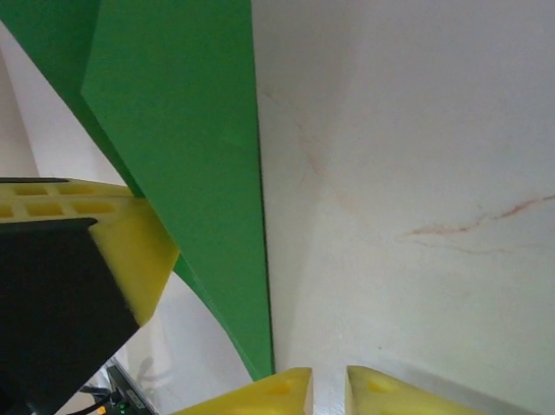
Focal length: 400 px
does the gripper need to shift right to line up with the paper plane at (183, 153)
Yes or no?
No
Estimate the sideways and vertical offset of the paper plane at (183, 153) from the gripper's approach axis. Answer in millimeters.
You'd move 44 millimeters to the left and 43 millimeters up.
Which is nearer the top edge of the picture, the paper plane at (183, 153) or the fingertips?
The paper plane at (183, 153) is nearer the top of the picture than the fingertips.
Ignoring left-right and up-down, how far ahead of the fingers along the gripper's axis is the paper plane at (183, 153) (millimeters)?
Something like 52 millimeters.
